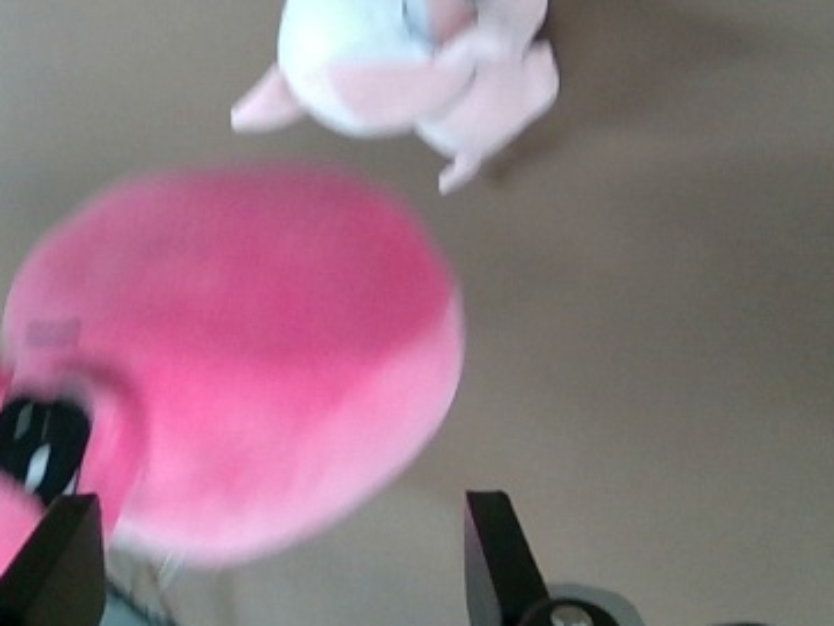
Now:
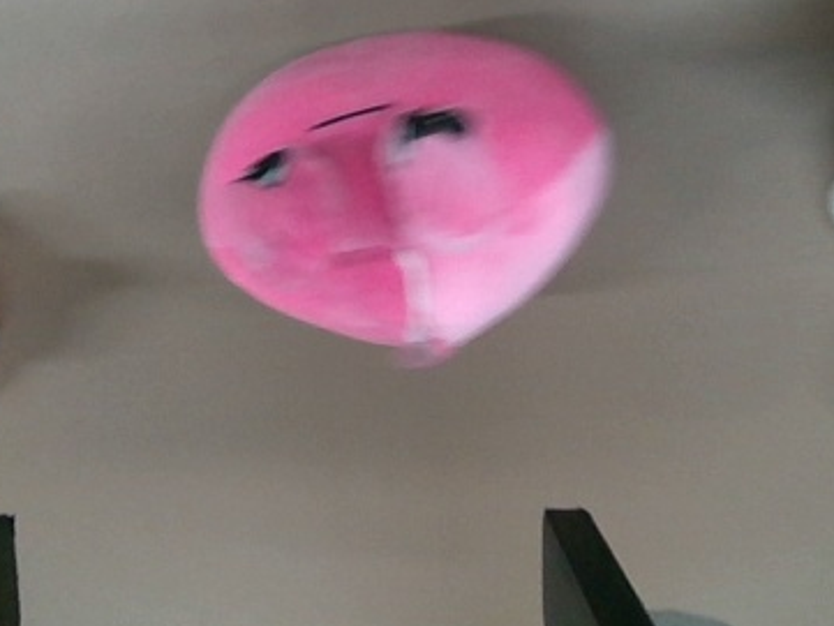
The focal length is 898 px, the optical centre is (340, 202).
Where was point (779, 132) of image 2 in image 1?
out of view
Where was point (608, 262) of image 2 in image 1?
out of view
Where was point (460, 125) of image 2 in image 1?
out of view
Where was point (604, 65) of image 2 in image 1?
out of view
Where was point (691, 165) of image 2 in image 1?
out of view
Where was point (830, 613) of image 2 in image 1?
out of view
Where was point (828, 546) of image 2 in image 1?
out of view
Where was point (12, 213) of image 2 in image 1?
out of view
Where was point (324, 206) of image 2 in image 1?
out of view
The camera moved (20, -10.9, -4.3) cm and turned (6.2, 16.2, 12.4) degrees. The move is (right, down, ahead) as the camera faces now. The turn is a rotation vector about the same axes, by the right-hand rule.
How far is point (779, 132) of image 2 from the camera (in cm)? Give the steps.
In image 1: out of view, so can't triangulate
Estimated depth ≈ 44.3 cm
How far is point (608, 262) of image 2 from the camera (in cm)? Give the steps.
In image 1: out of view, so can't triangulate
Estimated depth ≈ 48.7 cm
